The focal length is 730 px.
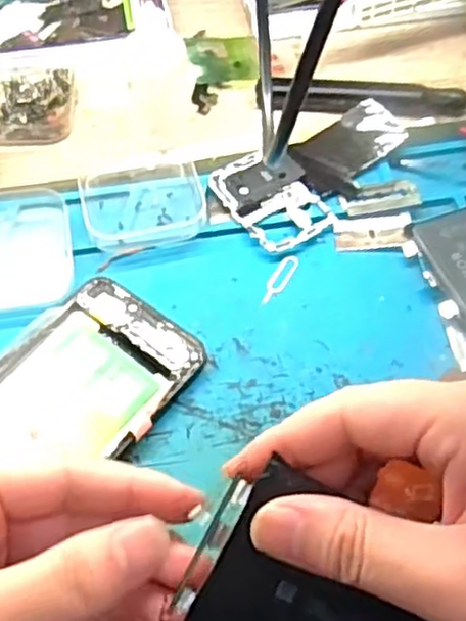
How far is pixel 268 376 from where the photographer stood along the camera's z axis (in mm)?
339

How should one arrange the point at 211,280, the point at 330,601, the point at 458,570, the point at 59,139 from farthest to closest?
the point at 59,139
the point at 211,280
the point at 330,601
the point at 458,570

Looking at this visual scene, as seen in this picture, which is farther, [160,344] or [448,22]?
[448,22]

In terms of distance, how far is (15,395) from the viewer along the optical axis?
0.324m

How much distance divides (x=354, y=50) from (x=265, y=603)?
37.2cm

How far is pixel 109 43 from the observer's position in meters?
0.467

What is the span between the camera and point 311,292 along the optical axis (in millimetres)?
367

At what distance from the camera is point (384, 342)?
0.350 meters

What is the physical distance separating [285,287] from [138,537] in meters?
0.182

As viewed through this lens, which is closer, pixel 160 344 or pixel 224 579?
pixel 224 579

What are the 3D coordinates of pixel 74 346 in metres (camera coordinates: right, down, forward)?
(-0.075, 0.017, 0.338)

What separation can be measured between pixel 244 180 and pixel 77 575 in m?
0.249

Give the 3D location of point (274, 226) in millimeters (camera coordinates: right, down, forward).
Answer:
(22, -44, 381)

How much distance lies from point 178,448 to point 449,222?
183 mm

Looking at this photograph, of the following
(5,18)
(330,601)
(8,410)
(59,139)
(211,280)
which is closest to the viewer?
(330,601)

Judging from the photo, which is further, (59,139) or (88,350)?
(59,139)

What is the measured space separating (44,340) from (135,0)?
0.270m

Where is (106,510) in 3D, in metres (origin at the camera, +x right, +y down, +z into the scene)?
(-0.040, 0.064, 0.230)

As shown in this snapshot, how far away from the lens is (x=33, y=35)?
18.52 inches

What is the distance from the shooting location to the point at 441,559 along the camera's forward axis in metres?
0.185

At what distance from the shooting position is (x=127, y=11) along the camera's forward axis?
483mm

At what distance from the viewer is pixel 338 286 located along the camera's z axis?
1.210ft

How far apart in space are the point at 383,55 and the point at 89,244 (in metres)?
0.244
